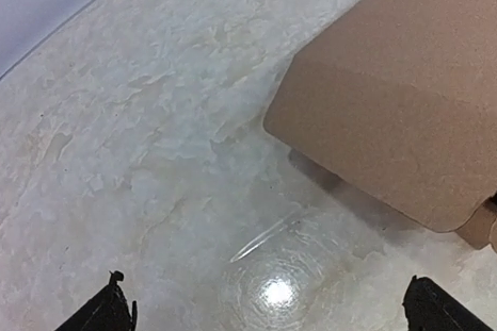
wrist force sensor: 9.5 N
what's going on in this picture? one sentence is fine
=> a brown cardboard box sits on a shiny, pale marbled surface with a thin clear sliver-like item lying near a bright light reflection, and dark gripper tips show at the bottom edge.
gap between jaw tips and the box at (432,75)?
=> 141mm
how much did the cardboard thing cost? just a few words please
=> can't tell from a photo
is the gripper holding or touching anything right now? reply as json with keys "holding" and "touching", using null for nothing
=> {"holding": null, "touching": null}
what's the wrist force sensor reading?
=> the wrist force sensor reads 9.5 N.
